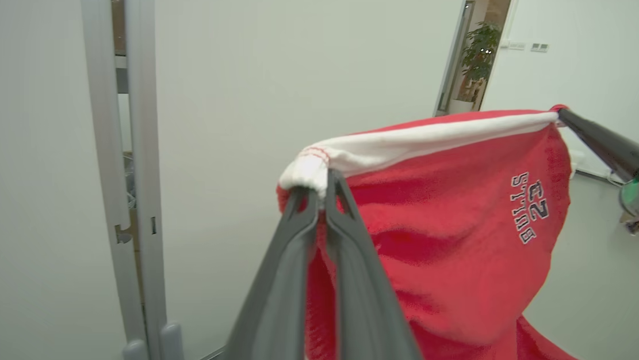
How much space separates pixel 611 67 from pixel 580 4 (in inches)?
28.48

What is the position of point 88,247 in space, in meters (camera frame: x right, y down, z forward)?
(-0.362, 0.106, 0.431)

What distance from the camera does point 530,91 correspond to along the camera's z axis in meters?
3.250

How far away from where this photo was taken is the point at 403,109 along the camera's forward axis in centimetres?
93.8

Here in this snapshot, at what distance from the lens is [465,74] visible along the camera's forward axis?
13.720 ft

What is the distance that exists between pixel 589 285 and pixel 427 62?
136.8 cm

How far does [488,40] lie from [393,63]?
3.948m

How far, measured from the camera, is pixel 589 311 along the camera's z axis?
1.204m

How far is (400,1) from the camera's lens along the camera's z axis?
0.720 m

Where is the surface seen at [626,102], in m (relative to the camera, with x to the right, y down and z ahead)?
(3.012, -0.750, 2.641)

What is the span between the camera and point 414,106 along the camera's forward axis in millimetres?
985

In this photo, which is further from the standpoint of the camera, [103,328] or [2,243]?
[103,328]

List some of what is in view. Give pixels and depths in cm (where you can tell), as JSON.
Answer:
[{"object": "green plant", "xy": [479, 50], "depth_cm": 388.0}, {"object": "upright grey post", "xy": [140, 166], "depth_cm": 44.0}, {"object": "lettering", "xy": [531, 205]}, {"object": "pale wall", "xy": [289, 50], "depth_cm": 54.9}, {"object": "white waistband", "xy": [416, 140]}]

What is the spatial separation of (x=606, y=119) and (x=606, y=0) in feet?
3.856

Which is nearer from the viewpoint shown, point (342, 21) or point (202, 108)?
point (202, 108)

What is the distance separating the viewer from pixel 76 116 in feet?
1.176

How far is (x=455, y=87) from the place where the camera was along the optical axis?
4319 mm

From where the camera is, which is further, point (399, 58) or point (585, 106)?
point (585, 106)
